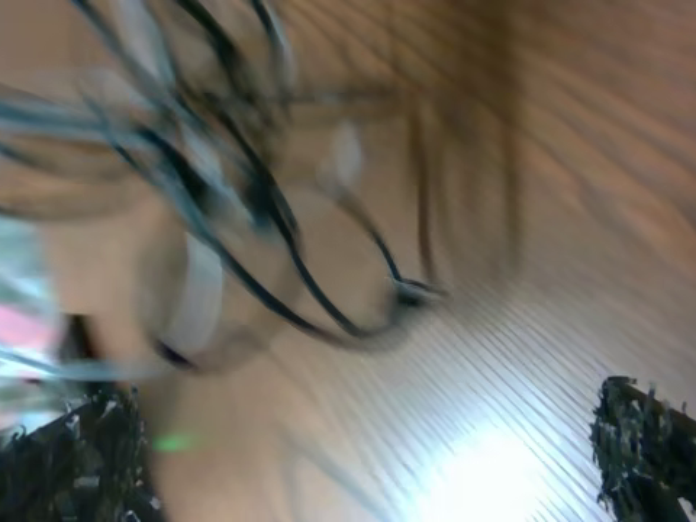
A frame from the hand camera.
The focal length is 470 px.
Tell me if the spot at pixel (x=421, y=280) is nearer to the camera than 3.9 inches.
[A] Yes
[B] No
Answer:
B
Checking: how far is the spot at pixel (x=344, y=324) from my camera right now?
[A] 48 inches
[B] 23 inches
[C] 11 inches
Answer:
C
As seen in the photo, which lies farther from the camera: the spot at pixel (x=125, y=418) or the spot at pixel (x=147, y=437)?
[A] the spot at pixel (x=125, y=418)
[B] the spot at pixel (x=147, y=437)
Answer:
B
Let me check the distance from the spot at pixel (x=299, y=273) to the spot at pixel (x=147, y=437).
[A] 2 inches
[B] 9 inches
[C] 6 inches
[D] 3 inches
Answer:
B
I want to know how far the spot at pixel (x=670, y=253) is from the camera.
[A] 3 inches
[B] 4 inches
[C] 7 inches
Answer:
C
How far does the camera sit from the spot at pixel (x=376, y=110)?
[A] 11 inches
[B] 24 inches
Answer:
A
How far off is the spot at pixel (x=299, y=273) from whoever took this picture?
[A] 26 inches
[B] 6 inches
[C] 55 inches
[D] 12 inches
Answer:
D
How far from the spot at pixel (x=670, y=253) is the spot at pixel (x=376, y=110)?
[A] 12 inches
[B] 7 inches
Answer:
B
